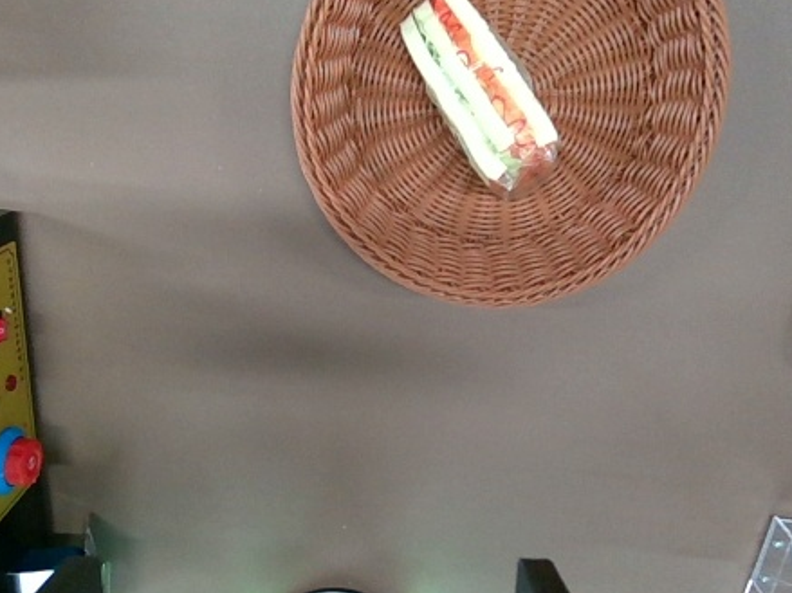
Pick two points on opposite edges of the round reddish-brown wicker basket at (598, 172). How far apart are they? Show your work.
Real span: about 29.3 cm
Edge pixels: (291, 104), (724, 104)
Apparent span = 724 - 291 = 433 px
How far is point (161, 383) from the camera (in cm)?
64.3
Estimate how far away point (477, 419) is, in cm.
63.7
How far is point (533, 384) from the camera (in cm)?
62.0
